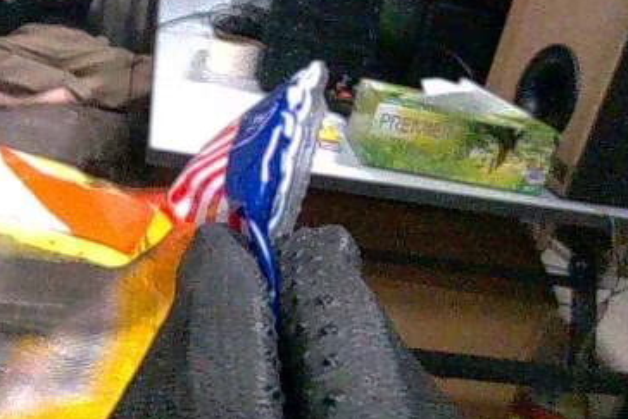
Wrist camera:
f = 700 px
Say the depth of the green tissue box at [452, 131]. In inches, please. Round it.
About 28 in.
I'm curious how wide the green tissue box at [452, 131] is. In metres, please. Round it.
About 0.10 m.
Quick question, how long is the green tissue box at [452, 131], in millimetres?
About 205 mm.
